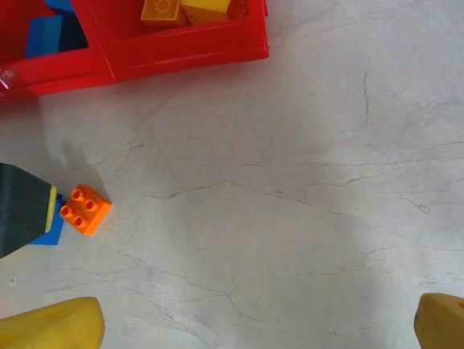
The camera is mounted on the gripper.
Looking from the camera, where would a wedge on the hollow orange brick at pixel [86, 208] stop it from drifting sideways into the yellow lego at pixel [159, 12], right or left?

Right.

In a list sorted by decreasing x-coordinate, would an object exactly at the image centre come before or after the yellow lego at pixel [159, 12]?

Before.

